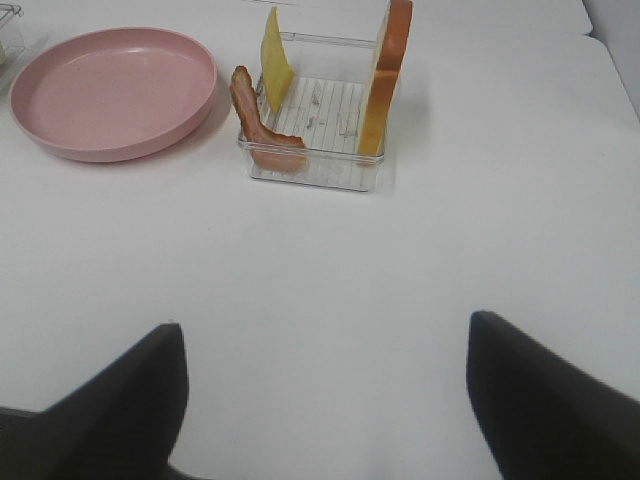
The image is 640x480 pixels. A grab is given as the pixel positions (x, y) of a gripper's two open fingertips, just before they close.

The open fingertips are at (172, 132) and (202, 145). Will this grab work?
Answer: Yes

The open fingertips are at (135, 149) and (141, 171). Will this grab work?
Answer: Yes

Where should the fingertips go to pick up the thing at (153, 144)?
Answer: [[158, 105], [238, 111]]

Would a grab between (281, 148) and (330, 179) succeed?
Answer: No

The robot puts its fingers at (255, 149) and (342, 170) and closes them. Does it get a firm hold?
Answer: No

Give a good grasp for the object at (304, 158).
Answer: [[292, 185], [317, 142]]

